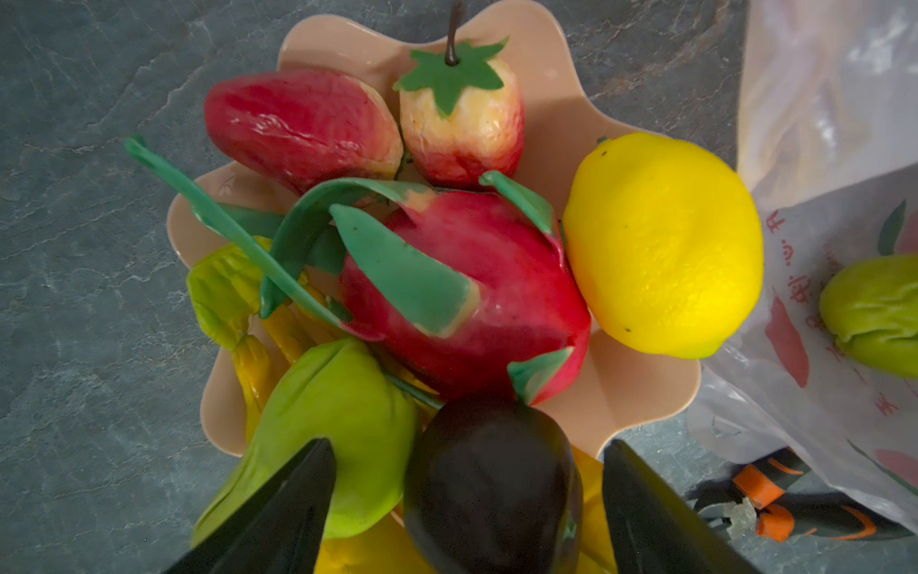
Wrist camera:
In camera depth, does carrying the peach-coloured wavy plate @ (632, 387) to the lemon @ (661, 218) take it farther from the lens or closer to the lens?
Closer.
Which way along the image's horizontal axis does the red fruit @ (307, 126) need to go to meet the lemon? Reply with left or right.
Right.
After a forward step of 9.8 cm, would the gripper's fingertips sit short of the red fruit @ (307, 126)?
No.
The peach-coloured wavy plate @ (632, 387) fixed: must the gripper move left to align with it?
No.
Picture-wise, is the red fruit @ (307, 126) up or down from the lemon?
Up.
